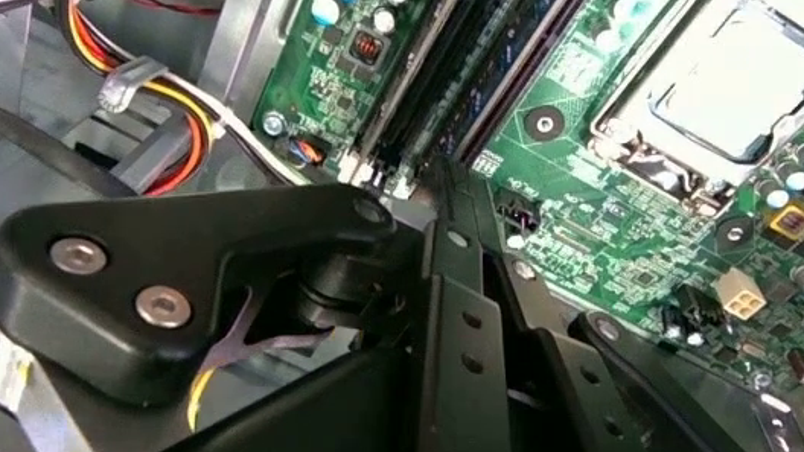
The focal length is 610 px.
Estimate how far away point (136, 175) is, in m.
0.15
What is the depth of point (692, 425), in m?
0.10
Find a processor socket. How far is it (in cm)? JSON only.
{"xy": [754, 46], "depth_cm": 15.9}
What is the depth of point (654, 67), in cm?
16.7
